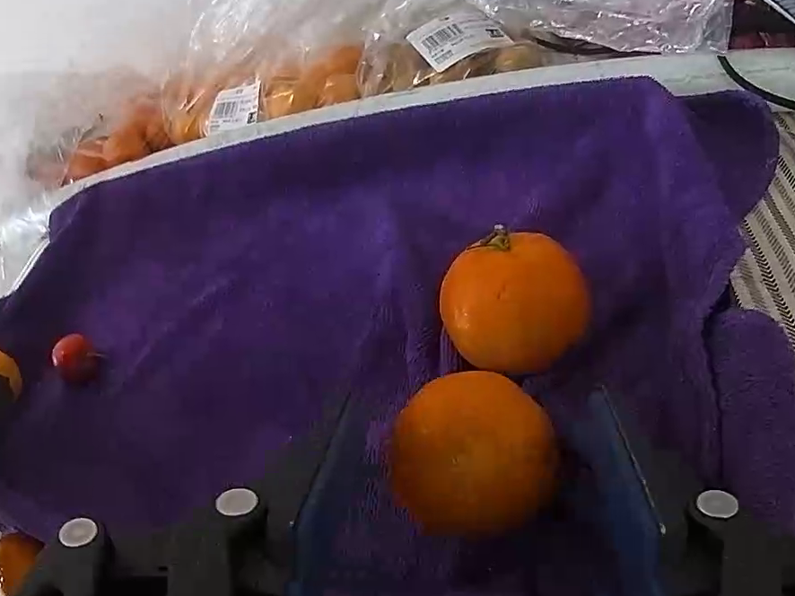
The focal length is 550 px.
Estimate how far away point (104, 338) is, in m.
0.225
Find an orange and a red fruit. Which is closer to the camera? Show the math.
Orange: pixel (473, 453), depth ≈ 11.3 cm
Red fruit: pixel (74, 356), depth ≈ 19.9 cm
Comparison: 11.3 < 19.9
Answer: orange
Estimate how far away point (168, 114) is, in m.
0.380
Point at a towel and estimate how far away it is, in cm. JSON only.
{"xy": [264, 279], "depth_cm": 22.5}
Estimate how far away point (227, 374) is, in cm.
19.0
